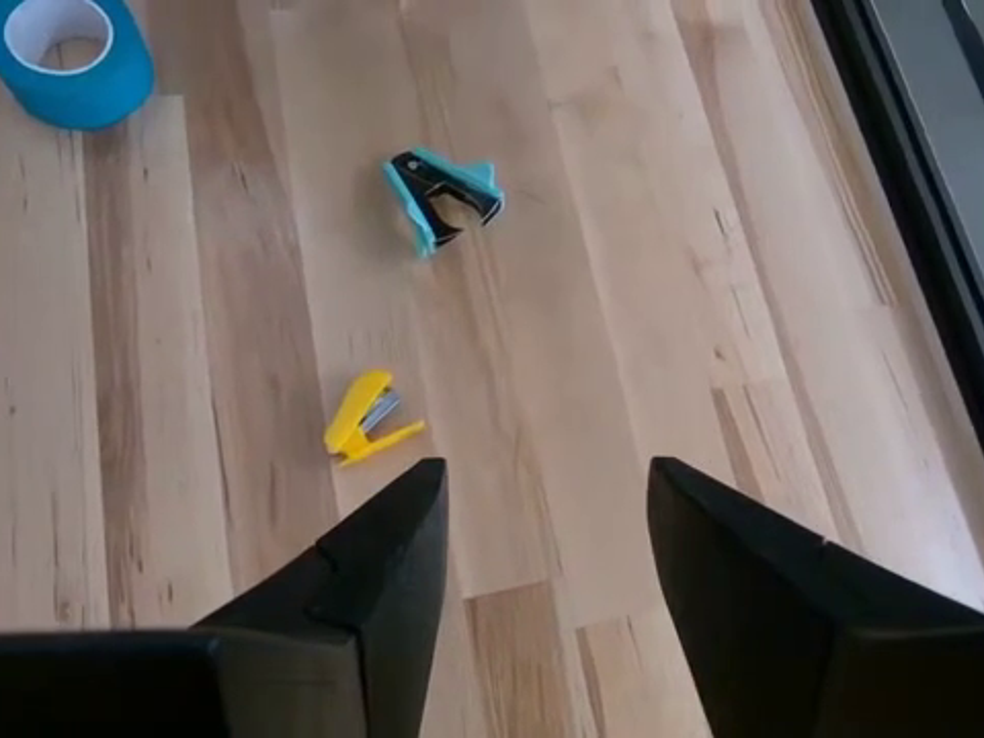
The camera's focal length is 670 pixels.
Within 0.019 m, is the end effector aimed at the teal stapler remover? Answer yes or no.
Answer:
no
Distance and direction, both horizontal and vertical, from the gripper's aim to the blue tape roll?
Answer:
0.211 m to the left and 0.088 m up
Distance from the jaw tips to the teal stapler remover along the approach axis?
Answer:
approximately 0.222 m
right of the claw: the yellow stapler? Answer yes or no.
Answer:
no
how far is the yellow stapler in front of gripper along the direction its pointing
Answer:
approximately 0.154 m
